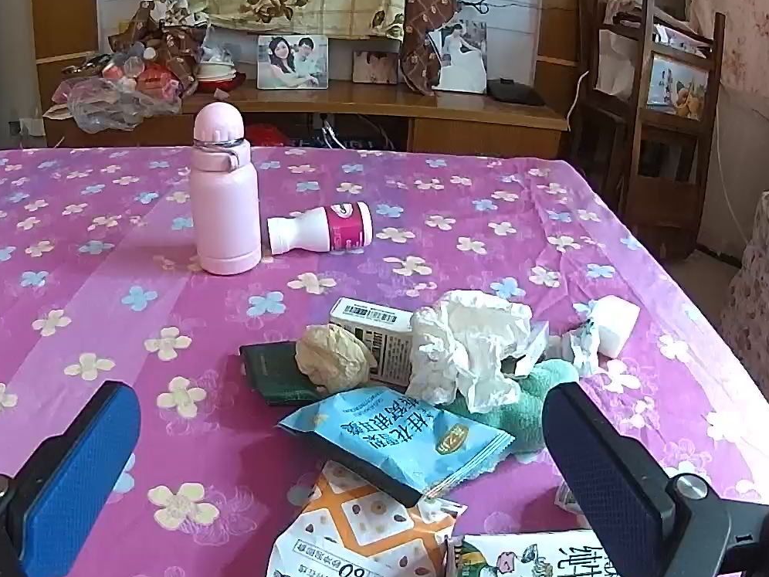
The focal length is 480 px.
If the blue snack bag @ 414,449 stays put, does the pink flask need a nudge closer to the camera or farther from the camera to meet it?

Closer.

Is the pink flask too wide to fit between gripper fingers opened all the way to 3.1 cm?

Yes.

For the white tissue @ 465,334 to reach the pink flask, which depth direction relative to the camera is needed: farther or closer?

Farther.

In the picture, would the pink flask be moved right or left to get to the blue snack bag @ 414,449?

Right.

